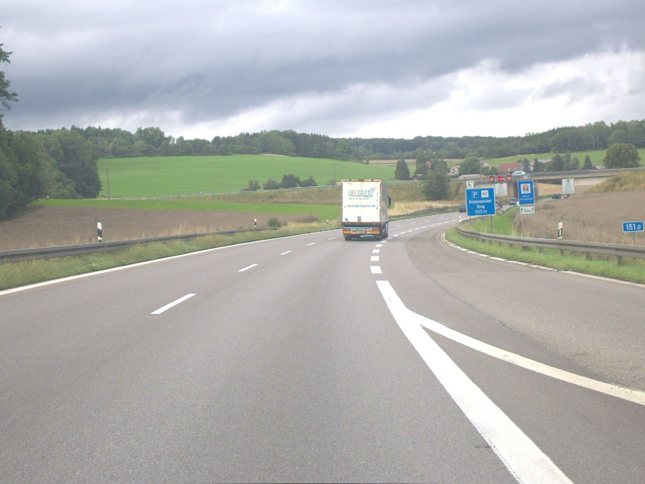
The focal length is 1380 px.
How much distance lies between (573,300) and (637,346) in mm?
8699

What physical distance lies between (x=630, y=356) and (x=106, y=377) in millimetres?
5903

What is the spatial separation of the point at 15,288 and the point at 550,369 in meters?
16.6

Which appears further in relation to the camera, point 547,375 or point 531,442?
point 547,375

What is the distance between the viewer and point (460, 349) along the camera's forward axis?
53.7 feet

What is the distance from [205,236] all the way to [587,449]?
5538 cm

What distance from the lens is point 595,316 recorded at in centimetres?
2158

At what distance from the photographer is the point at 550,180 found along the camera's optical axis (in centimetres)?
5252

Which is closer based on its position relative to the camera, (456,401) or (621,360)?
(456,401)

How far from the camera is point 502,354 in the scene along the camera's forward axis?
15680mm

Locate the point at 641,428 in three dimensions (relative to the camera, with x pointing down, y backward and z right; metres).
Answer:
(1.36, -10.18, 2.34)

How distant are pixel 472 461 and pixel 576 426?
1.80 metres

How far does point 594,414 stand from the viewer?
10.9 m

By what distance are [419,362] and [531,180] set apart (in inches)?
1519

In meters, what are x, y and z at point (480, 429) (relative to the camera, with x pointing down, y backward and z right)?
(1.36, -10.10, 1.15)

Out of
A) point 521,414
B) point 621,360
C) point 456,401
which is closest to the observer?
point 521,414

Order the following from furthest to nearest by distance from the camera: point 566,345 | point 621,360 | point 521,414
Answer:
point 566,345, point 621,360, point 521,414

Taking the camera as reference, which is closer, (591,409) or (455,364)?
(591,409)

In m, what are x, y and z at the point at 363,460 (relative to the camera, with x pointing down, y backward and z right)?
(1.39, -8.82, 0.26)

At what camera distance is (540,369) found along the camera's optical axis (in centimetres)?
1408

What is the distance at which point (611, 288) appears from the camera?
2964cm

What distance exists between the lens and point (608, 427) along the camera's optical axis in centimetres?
1018

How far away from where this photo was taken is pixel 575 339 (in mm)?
17469
